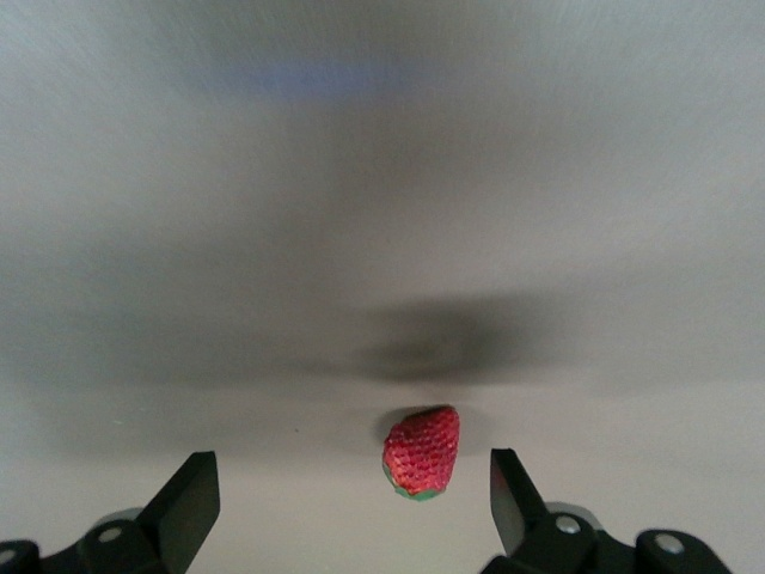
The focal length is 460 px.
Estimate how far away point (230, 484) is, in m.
0.248
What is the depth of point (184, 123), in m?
0.142
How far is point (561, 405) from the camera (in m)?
0.190
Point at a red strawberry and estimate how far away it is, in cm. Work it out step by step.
Location: (421, 443)
Edges: (420, 413), (420, 499)
Size in pixels = 499 - 413 = 86 px
Actual size ≈ 3.4 cm
Distance = focal length * actual size / size in pixels = 460 * 3.4 / 86 = 18.2 cm
